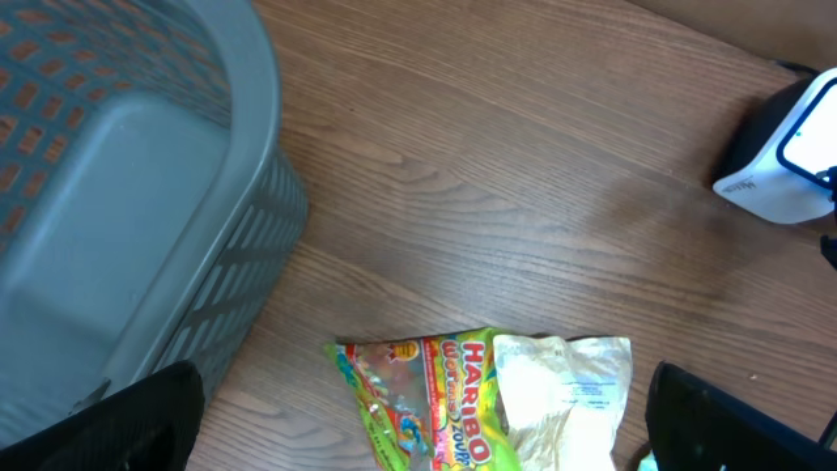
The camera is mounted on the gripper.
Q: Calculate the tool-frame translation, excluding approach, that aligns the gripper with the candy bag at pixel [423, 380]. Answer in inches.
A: Shift 0.1 inches right and 8.6 inches down.
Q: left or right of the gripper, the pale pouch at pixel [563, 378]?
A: Right.
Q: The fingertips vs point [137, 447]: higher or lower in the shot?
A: The fingertips are higher in the shot.
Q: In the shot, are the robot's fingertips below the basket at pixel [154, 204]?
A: Yes.
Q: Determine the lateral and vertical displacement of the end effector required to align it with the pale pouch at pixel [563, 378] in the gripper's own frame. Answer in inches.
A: Go 5.0 inches right and 8.3 inches down.
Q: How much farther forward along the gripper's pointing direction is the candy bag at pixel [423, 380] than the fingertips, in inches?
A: Approx. 8.8 inches.
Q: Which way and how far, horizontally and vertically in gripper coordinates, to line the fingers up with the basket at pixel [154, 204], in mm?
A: The gripper should go 269 millimetres left and 85 millimetres down.
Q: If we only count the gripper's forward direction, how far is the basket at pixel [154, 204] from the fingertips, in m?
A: The basket at pixel [154, 204] is 0.325 metres ahead.
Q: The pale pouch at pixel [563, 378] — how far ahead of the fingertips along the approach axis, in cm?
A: About 21.7 centimetres.
